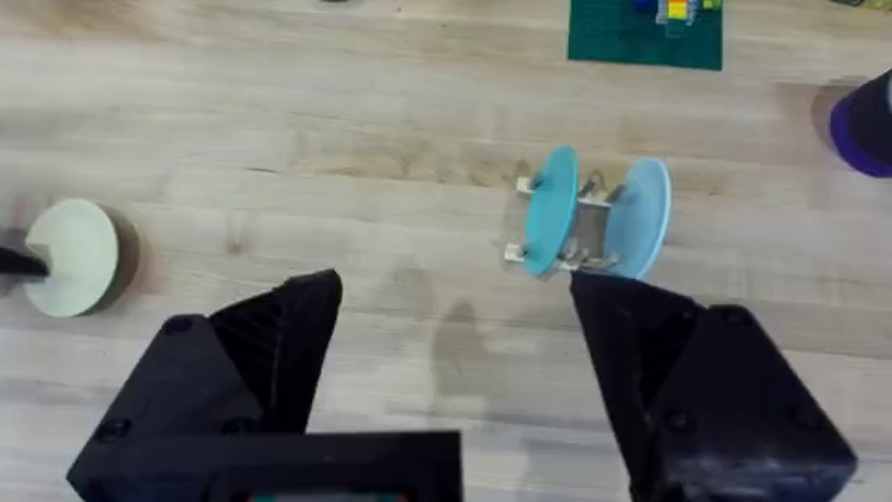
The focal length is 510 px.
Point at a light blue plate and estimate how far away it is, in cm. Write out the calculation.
Pixel: (552, 201)
Endpoints: (539, 274), (564, 147)
Span in pixels = √((564 − 539)² + (274 − 147)²) = 129 px
Physical span ≈ 10.9 cm
Depth = focal length × physical span / span in pixels = 510 × 10.9 / 129 = 43.1 cm
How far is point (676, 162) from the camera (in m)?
0.515
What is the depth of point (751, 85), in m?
0.527
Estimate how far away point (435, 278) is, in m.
0.500
